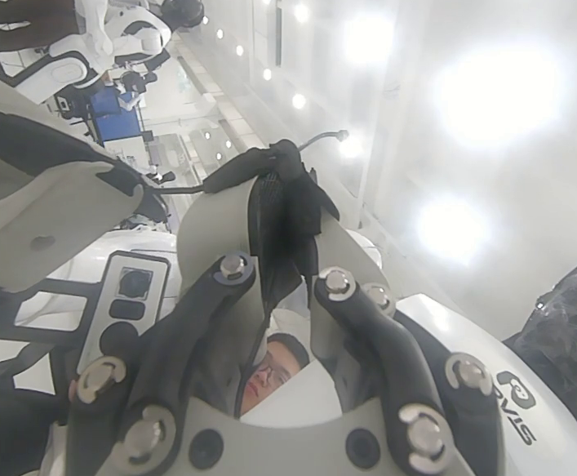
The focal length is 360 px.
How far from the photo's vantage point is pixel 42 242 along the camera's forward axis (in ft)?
0.34

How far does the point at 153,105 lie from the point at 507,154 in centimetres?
605.2

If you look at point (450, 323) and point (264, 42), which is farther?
point (264, 42)

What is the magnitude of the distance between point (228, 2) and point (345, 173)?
174.84 inches

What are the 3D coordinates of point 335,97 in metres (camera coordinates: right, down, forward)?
(0.835, -2.556, 6.175)

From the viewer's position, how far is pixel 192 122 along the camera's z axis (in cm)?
706.7

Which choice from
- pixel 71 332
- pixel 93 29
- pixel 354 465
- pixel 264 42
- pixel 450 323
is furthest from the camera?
pixel 264 42

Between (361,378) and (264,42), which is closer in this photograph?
(361,378)

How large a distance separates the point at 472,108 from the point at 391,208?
2.12m

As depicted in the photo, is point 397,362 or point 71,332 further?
point 71,332

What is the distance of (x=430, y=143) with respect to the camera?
524.3 cm

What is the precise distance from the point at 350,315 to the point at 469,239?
590.2 cm

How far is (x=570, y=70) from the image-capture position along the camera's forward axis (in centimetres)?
365.9

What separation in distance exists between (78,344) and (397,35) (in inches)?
232.57

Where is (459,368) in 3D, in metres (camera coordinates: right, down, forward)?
(0.036, 0.026, 0.080)

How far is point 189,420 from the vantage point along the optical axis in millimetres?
71

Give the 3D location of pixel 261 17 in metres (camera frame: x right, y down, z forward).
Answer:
(-0.535, -4.428, 6.688)

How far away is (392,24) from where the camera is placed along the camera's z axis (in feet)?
16.12

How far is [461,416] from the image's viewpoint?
74 millimetres

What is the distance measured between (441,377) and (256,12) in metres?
8.19

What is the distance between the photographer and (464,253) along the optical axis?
549.5 centimetres

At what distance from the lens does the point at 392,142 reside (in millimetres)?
5712

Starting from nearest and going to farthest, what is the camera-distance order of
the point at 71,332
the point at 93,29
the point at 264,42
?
the point at 71,332, the point at 93,29, the point at 264,42
